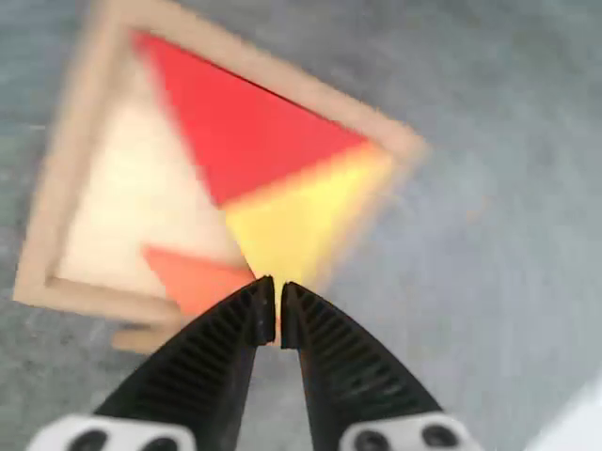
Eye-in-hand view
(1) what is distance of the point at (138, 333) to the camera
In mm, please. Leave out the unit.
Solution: 190
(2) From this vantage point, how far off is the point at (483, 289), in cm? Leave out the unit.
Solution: 22.8
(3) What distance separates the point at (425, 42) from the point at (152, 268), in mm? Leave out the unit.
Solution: 135
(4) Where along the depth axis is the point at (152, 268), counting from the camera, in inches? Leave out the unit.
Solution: 6.8
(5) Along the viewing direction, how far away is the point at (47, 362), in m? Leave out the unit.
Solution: 0.186
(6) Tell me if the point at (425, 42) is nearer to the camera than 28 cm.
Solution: yes
